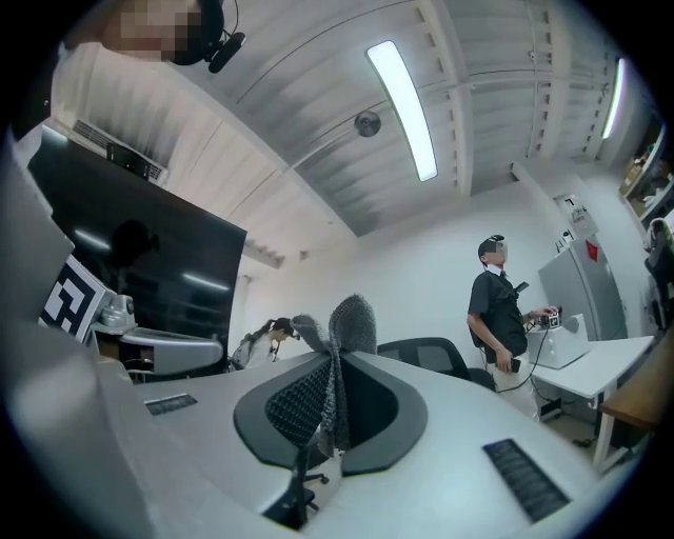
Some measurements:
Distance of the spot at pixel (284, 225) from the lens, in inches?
130.6in.
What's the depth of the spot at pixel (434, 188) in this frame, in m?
2.637m.
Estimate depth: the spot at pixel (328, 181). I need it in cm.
247.2cm.
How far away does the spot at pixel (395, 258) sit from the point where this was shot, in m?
2.913m.
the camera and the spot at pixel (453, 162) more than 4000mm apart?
No.
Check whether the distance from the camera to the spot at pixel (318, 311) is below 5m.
Yes.
